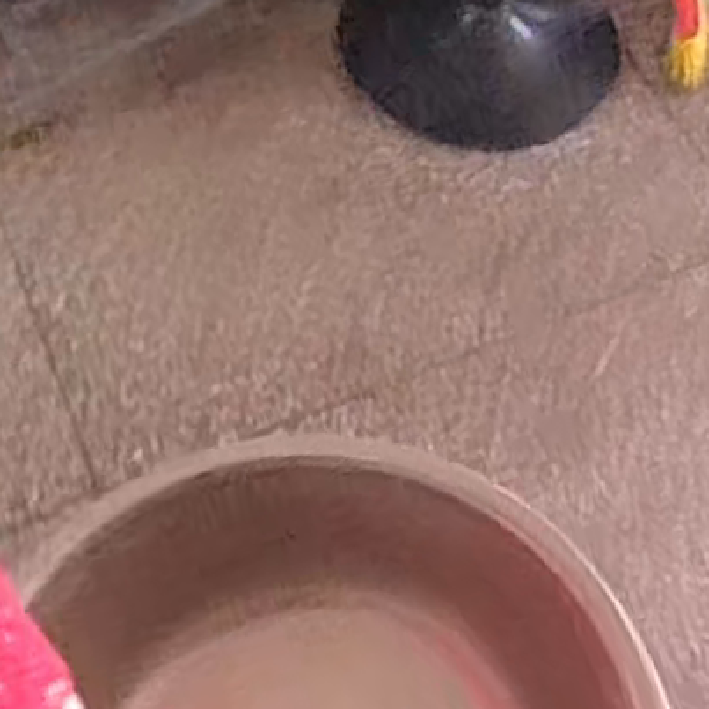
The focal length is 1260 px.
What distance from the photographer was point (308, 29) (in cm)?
172.2

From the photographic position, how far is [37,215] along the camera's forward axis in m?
1.58

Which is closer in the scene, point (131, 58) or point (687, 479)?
point (687, 479)

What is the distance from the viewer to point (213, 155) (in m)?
1.66

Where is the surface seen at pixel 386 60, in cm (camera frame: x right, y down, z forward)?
(4.3, -39.6, 168.5)

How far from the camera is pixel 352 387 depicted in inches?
58.20

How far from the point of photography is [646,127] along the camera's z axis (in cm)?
169.3

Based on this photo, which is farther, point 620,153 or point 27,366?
point 620,153

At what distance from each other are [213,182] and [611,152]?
529 mm

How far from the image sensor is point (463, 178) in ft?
5.36

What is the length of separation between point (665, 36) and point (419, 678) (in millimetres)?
1398

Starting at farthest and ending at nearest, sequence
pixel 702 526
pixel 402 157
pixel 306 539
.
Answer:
pixel 402 157 → pixel 702 526 → pixel 306 539

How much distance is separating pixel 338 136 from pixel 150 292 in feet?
1.11

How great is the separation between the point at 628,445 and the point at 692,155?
0.46m

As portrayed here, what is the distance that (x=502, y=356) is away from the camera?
1507 mm

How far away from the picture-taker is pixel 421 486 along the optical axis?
51.4 cm

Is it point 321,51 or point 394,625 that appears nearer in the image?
point 394,625

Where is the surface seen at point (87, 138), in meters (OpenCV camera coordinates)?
(-0.348, -0.283, 1.655)

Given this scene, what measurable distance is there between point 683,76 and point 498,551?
136.1 cm

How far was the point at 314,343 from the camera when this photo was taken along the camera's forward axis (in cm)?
150.4

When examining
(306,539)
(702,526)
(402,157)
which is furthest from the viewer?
(402,157)

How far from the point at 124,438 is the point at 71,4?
63.1 centimetres

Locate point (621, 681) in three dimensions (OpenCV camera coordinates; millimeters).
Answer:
(102, 124, 482)
